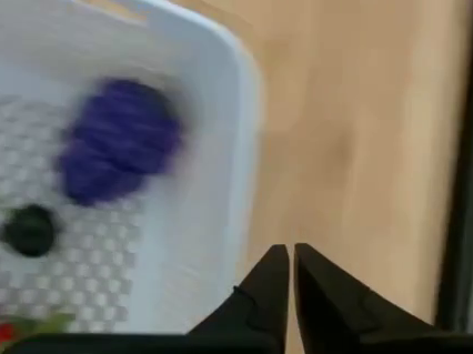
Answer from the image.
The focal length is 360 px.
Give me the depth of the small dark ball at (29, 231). 17 centimeters
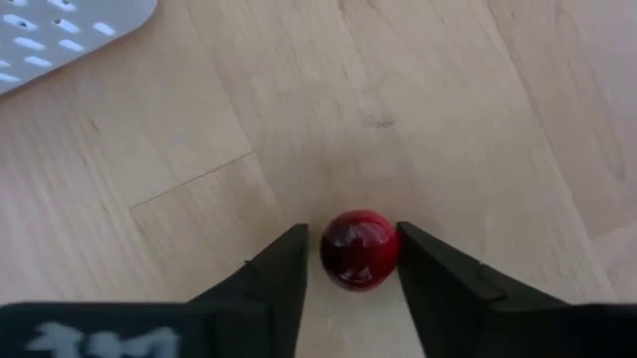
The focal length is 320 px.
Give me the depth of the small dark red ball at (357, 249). 9 centimeters
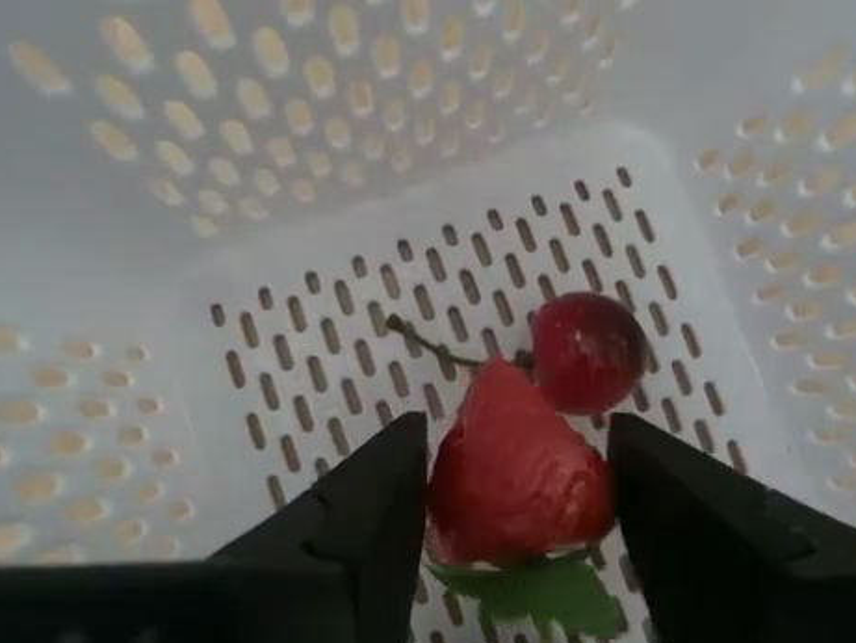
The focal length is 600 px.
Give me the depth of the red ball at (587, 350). 12 centimeters
